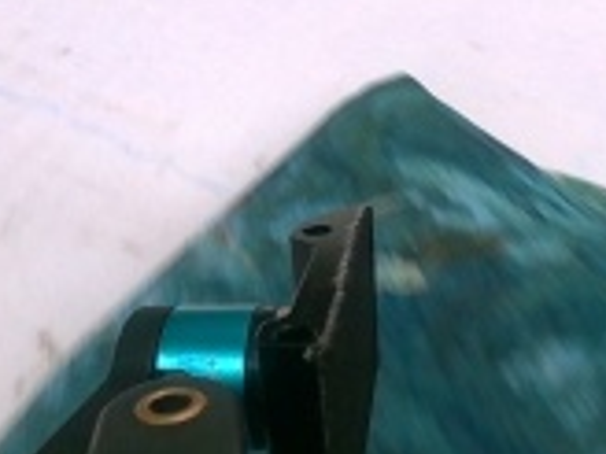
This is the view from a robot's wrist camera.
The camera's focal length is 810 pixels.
Distance from camera: which is greater, the printed cloth @ (522, 444) or pixel (94, 326)?
Pixel (94, 326)
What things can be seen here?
A gripper, a patterned cloth and a pale surface are in view.
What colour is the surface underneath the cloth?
It is a pale, pinkish white.
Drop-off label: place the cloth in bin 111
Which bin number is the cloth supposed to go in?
The cloth should go in bin 111.
Along the viewing direction, how far away is pixel (349, 448)?
About 0.086 metres
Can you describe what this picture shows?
A black gripper with a shiny teal part is held over a blue-green patterned cloth lying on a pale, slightly marked surface.
